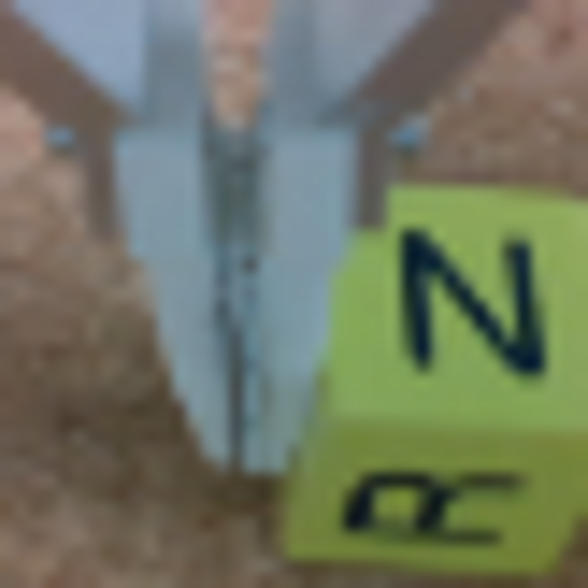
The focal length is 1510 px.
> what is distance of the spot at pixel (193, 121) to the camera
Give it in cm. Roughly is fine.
I'd say 21 cm.
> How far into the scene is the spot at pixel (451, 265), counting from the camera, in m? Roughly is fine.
Maybe 0.26 m.
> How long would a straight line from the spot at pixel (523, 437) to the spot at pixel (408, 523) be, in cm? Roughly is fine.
~4 cm
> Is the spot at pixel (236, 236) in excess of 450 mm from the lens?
nope
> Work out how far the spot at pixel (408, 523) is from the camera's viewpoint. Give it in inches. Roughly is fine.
It's 11 in away.
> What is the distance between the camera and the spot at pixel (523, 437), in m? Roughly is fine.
I'd estimate 0.24 m.
